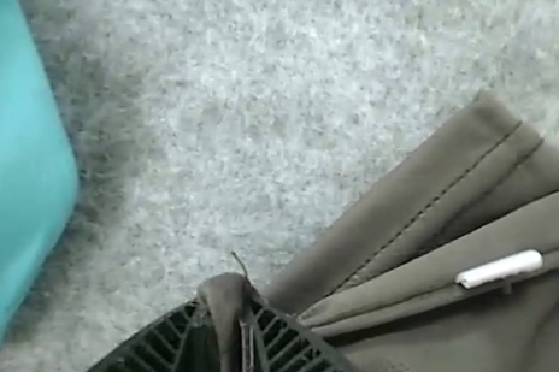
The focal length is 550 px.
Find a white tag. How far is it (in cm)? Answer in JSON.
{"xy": [528, 260], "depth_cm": 12.4}
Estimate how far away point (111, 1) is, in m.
0.141
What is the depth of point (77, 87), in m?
0.138
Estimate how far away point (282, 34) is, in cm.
14.2
